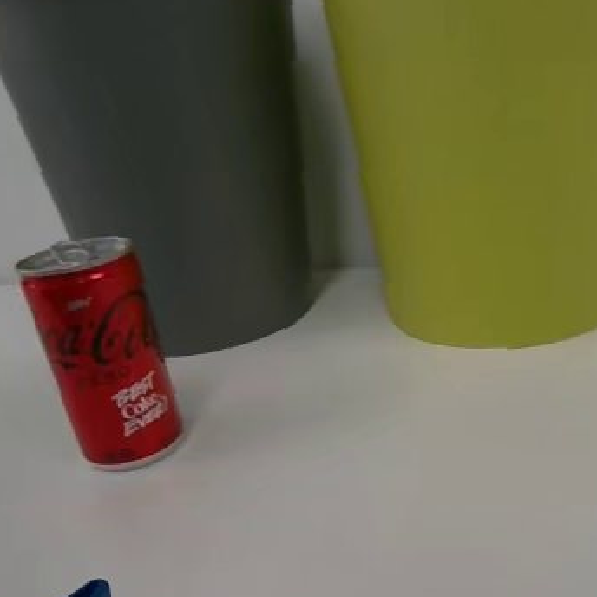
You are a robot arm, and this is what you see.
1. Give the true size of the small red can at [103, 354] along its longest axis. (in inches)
4.4 in
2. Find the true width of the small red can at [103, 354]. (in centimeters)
4.9 cm
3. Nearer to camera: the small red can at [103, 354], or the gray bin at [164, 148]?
the small red can
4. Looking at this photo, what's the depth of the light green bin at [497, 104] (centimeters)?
33.9 cm
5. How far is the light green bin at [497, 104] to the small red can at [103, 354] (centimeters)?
22.6 cm
